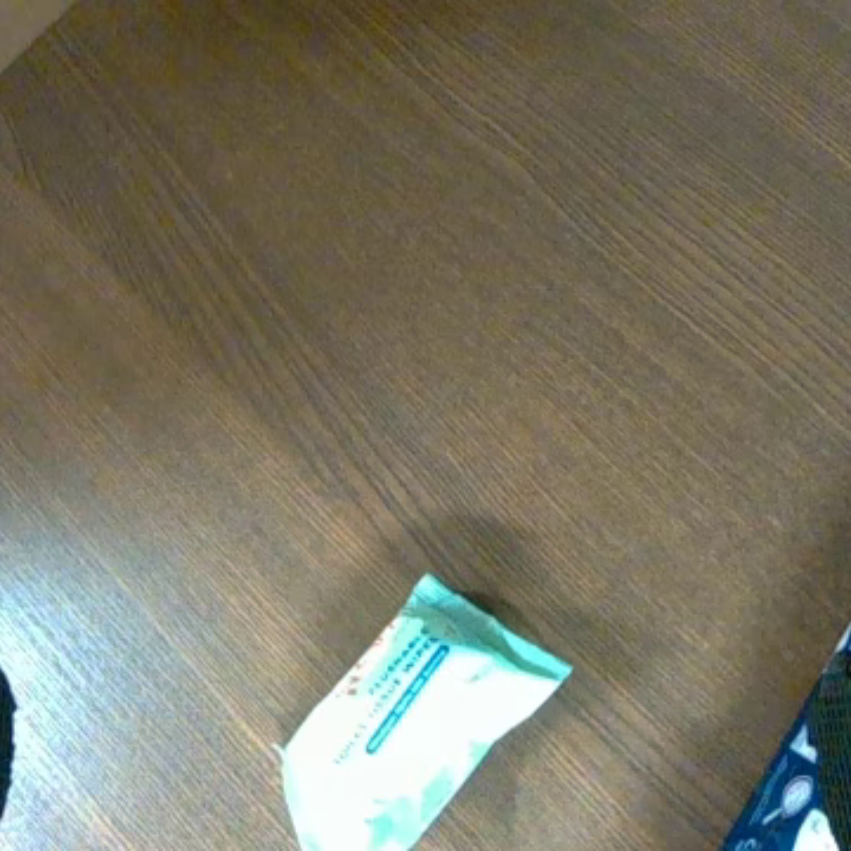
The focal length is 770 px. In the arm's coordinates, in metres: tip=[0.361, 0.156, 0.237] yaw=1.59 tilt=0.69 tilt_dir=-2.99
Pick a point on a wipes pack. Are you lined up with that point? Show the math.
Wipes pack: at (447, 681)
Spot straight below the gripper: (496, 635)
Offset right in the picture ≈ -0.018 m
Offset up in the picture ≈ -0.017 m
Picture right, in the arm's axes = (cos(yaw), sin(yaw)) = (cos(1.59), sin(1.59)) = (-0.019, 1.000)
Picture up, in the arm's axes = (-sin(yaw), cos(yaw)) = (-1.000, -0.019)
Move = offset right · picture right + offset up · picture up = -0.018 · (-0.019, 1.000) + (-0.017) · (-1.000, -0.019) = (0.017, -0.018) m
New position = tip + move = (0.361, 0.156) + (0.017, -0.018) = (0.378, 0.138) m
Distance to move = √(0.017² + (-0.018)²) = 0.025 m
Lined up (within 0.02 m)? 0.025 ≥ 0.02, so no
